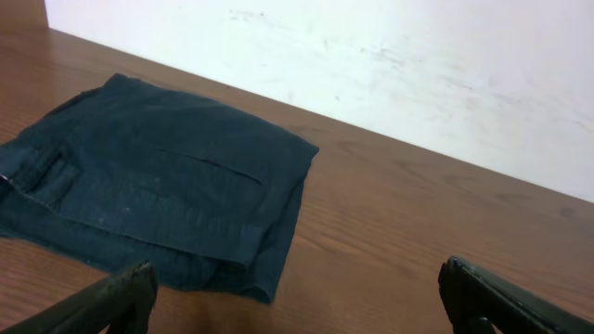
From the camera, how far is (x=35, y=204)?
0.743 feet

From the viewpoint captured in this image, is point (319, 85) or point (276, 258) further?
point (319, 85)

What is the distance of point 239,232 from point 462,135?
50.3cm

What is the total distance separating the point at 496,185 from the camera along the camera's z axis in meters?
0.561

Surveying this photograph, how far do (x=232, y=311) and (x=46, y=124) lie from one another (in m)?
0.235

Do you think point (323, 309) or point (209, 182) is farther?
point (209, 182)

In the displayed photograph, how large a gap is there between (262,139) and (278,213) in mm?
105

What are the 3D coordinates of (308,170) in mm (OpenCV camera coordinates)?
(13, 3, 421)

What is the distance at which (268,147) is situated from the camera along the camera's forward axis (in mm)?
357

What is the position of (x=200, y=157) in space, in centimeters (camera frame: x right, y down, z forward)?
(-10.0, -1.1, 30.5)

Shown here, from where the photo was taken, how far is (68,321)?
6.1cm

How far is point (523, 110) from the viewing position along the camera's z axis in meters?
0.544

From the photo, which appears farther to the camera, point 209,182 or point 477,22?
point 477,22

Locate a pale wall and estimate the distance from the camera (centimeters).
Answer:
(372, 56), 52.4 centimeters

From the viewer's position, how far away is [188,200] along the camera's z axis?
10.51 inches

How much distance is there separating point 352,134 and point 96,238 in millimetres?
436

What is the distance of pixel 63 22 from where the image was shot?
55.6cm

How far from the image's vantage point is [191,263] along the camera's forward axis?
9.29 inches
